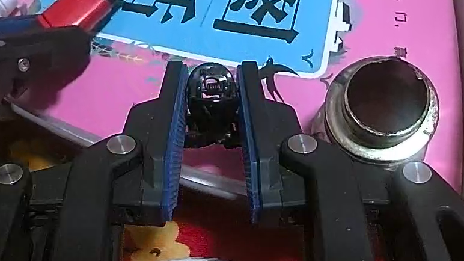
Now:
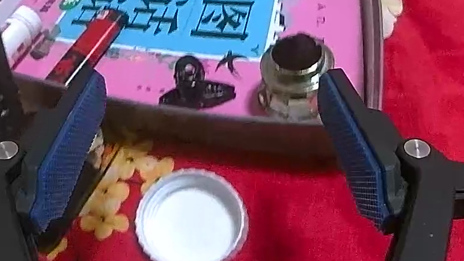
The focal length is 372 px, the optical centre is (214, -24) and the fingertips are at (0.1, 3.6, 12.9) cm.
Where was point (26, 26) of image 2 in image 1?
out of view
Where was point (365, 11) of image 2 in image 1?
[461, 10]
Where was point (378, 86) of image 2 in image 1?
out of view
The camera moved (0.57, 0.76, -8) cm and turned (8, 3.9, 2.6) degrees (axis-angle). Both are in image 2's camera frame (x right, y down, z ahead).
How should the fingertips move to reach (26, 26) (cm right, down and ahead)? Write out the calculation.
In image 1: out of view, so can't triangulate
Estimated depth ≈ 25.0 cm
Right of the camera ≈ -14.0 cm
Down from the camera ≈ 3.7 cm
From the fingertips = (right, down, depth) - fingertips = (-14.0, 3.7, 25.0) - (0.1, 3.6, 12.9) = (-14.1, 0.1, 12.1) cm
If I closed now, would that point be between the fingertips? no
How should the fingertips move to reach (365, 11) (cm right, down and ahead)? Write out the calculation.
In image 1: (461, 10)
Lens distortion: too large to triangulate
Estimated depth ≈ 22.3 cm
Right of the camera ≈ 9.6 cm
Down from the camera ≈ 2.3 cm
From the fingertips = (right, down, depth) - fingertips = (9.6, 2.3, 22.3) - (0.1, 3.6, 12.9) = (9.5, -1.3, 9.4) cm
If I closed now, would that point be between the fingertips? no
